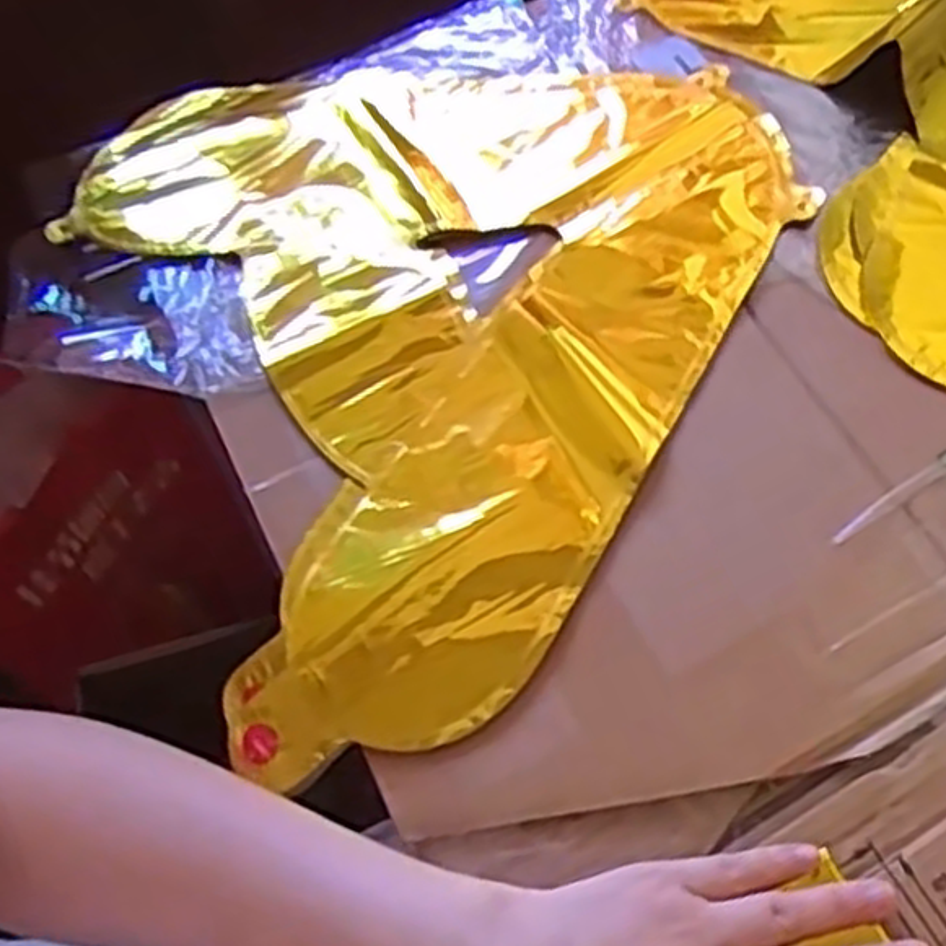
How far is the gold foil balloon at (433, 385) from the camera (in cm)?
54.0
